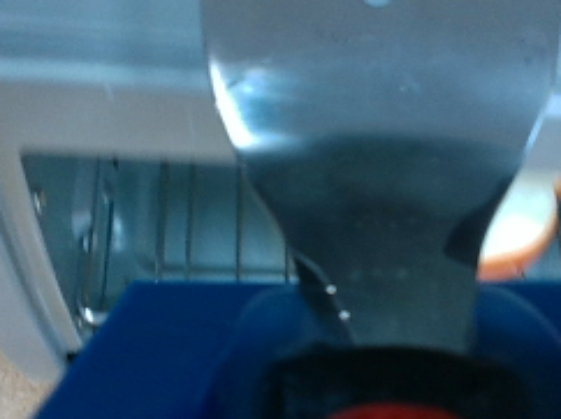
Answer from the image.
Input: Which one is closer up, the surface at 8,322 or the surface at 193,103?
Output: surface at 193,103
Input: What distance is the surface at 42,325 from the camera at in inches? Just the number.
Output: 9.3
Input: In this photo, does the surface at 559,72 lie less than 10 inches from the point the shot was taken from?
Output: Yes.
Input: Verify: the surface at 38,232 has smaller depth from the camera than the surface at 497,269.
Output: Yes.
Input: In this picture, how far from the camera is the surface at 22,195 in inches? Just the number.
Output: 7.2
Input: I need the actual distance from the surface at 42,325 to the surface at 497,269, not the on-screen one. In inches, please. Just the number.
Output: 6.2
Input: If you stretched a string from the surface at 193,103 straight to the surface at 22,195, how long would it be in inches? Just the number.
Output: 2.1
